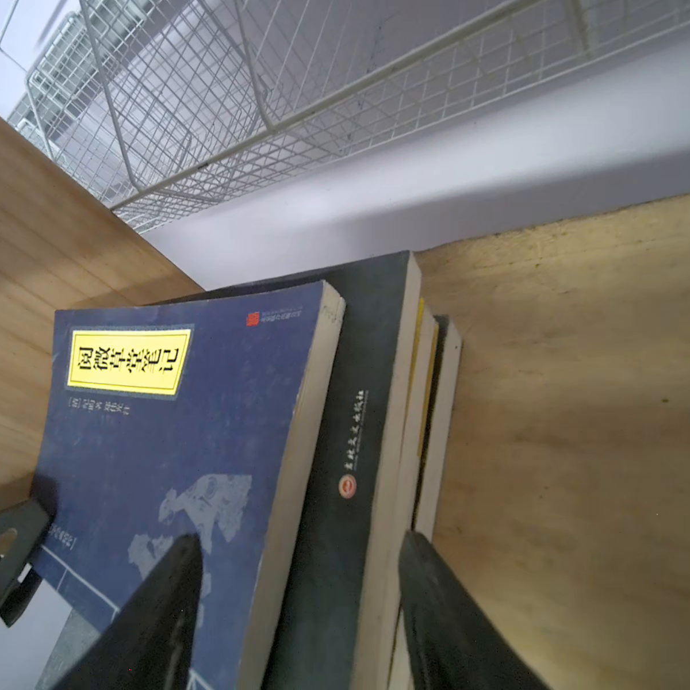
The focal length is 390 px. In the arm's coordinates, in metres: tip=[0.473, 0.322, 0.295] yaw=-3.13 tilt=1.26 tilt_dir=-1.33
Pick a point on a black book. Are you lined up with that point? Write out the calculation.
Black book: at (356, 418)
Spot straight below the gripper: (343, 571)
Error right in the picture ≈ 0.011 m
Error up in the picture ≈ 0.039 m
Picture right, in the arm's axes = (cos(yaw), sin(yaw)) = (cos(-3.13), sin(-3.13)) = (-1.000, -0.012)
Picture up, in the arm's axes = (-sin(yaw), cos(yaw)) = (0.012, -1.000)
Move = error right · picture right + error up · picture up = 0.011 · (-1.000, -0.012) + 0.039 · (0.012, -1.000) = (-0.011, -0.039) m
Goal = tip + move = (0.473, 0.322) + (-0.011, -0.039) = (0.462, 0.283) m
Length of the move = √((-0.011)² + (-0.039)²) = 0.041 m
Lined up (within 0.02 m)? 0.041 ≥ 0.02, so no
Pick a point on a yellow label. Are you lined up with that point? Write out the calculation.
Yellow label: at (129, 363)
Spot straight below the gripper: (343, 571)
Error right in the picture ≈ -0.096 m
Error up in the picture ≈ 0.093 m
Picture right, in the arm's axes = (cos(yaw), sin(yaw)) = (cos(-3.13), sin(-3.13)) = (-1.000, -0.012)
Picture up, in the arm's axes = (-sin(yaw), cos(yaw)) = (0.012, -1.000)
Move = error right · picture right + error up · picture up = -0.096 · (-1.000, -0.012) + 0.093 · (0.012, -1.000) = (0.097, -0.092) m
Goal = tip + move = (0.473, 0.322) + (0.097, -0.092) = (0.570, 0.230) m
Length of the move = √(0.097² + (-0.092)²) = 0.134 m
Lined up (within 0.02 m)? 0.134 ≥ 0.02, so no
